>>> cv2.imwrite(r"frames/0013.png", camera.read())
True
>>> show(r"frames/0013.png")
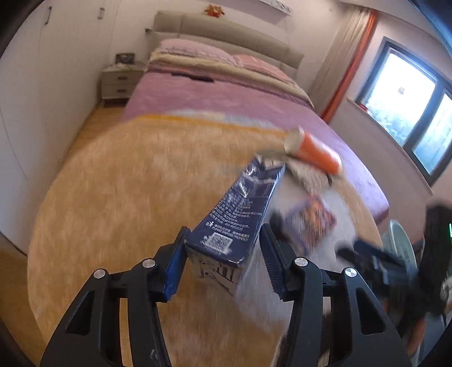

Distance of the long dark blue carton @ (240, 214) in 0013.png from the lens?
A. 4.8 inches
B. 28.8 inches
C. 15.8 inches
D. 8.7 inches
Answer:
A
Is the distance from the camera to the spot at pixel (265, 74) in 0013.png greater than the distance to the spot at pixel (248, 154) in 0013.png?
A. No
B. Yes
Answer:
B
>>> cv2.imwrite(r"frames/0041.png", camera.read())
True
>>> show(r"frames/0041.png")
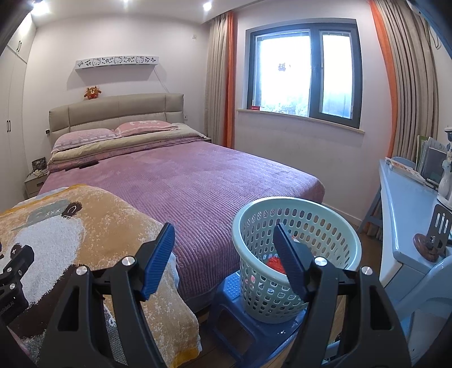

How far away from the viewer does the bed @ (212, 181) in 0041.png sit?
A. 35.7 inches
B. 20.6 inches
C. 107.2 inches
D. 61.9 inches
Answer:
A
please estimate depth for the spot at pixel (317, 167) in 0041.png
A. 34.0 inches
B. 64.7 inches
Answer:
B
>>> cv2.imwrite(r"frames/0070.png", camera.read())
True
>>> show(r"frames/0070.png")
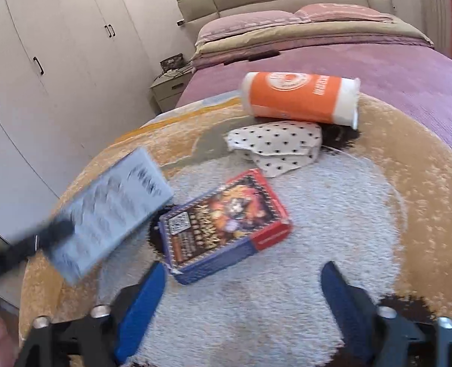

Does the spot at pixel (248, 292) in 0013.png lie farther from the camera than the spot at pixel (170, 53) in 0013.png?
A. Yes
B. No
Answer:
B
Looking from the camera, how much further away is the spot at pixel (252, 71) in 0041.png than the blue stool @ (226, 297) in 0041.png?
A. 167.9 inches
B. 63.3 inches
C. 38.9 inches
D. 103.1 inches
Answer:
B
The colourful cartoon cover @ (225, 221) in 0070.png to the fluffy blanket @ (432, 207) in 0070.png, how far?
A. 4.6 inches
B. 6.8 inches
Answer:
B
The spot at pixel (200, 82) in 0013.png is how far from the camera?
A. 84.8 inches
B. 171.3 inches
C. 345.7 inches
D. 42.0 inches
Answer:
D
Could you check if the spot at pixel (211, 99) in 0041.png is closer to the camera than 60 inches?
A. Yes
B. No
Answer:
B
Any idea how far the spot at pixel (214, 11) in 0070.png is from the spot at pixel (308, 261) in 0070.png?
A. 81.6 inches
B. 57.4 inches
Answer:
A
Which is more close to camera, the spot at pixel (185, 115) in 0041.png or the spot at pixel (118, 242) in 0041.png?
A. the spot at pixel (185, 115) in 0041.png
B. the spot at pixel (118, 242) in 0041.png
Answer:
B
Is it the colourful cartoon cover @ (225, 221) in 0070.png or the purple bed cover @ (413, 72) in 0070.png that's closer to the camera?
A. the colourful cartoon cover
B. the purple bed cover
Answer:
A
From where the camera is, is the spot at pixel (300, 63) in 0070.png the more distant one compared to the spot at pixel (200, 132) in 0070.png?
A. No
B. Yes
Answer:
B
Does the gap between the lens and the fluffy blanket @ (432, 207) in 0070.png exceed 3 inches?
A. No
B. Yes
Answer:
B
